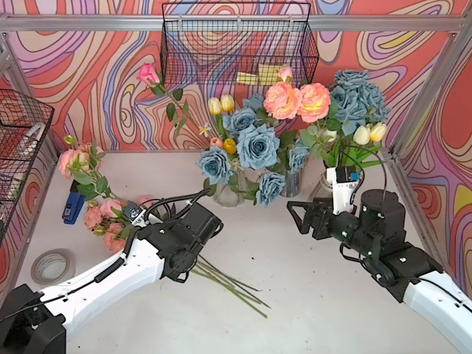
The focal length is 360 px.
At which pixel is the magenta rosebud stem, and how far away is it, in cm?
(148, 74), 83.6 cm
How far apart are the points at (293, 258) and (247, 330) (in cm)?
23.5
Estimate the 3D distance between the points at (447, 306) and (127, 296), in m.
0.45
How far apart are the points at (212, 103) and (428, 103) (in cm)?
69.0
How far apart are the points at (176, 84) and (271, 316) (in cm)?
70.2
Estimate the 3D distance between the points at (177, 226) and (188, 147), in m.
0.66
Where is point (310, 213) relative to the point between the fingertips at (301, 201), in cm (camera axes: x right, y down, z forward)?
-0.6, 1.7, -9.8
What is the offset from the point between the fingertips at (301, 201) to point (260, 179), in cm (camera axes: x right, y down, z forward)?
-9.0, -4.9, -1.4
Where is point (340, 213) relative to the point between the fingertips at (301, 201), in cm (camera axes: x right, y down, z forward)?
5.1, 1.7, -9.6
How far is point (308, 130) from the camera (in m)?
0.79
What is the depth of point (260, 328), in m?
0.86
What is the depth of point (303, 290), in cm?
91.4
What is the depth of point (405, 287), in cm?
54.7
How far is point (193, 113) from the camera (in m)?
1.16
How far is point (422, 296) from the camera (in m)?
0.52
